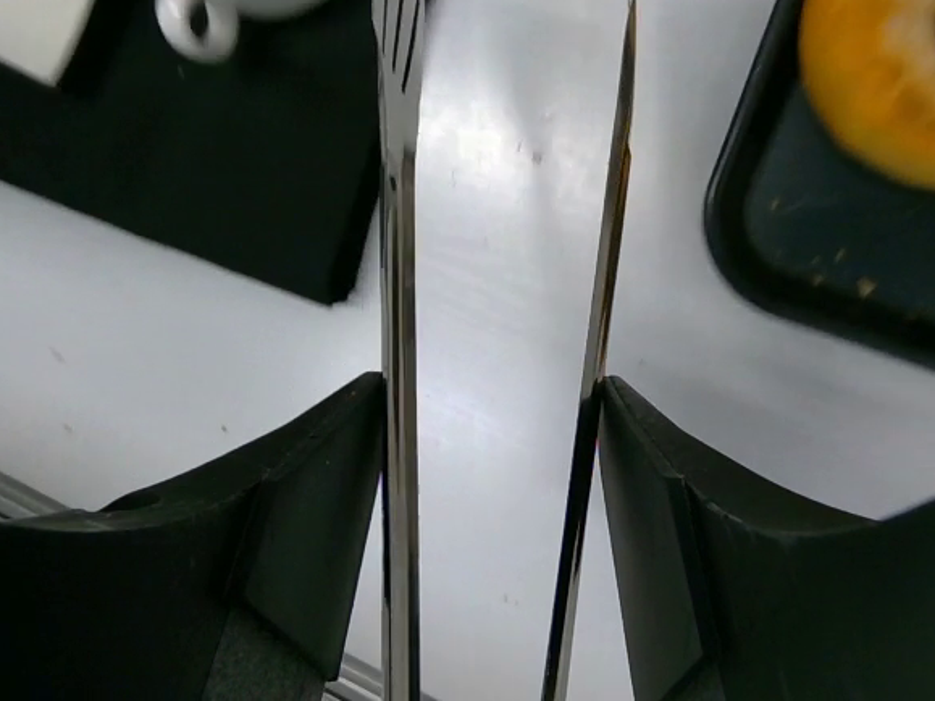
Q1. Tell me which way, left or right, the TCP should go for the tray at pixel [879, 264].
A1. right

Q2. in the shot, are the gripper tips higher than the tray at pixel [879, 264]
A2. no

